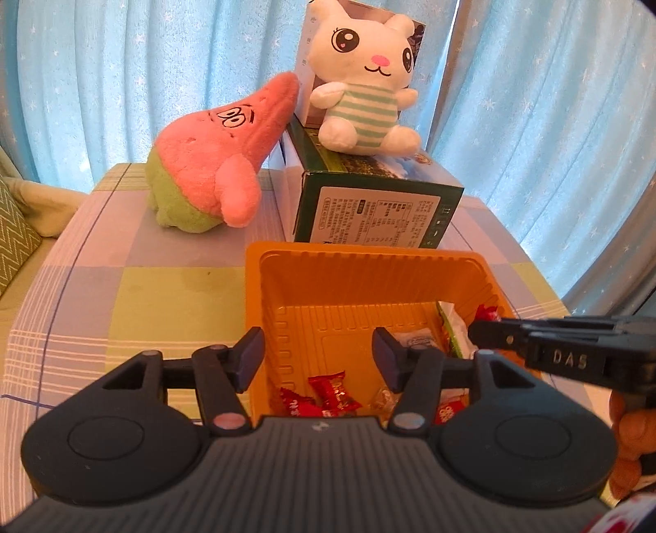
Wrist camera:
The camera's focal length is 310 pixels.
- Report the depth value at pixel (188, 188).
- 31.5 cm
- How far back from the lens is pixel (461, 112)?
- 58.9 cm
- I wonder if pixel (189, 383) is further away from the camera than pixel (291, 94). Answer yes or no.
- No
- Quick one: depth of pixel (337, 412)?
- 22.2 cm
- i need the depth for pixel (284, 335)
- 28.7 cm
